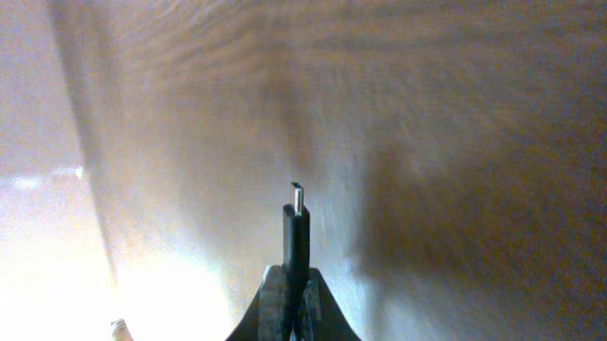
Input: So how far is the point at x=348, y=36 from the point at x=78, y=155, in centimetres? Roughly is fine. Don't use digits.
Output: Eighty-five centimetres.
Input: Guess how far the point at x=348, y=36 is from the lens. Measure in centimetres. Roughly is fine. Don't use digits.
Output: Nine centimetres.
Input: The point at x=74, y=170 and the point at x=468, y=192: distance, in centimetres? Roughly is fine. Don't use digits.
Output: Eighty-nine centimetres.
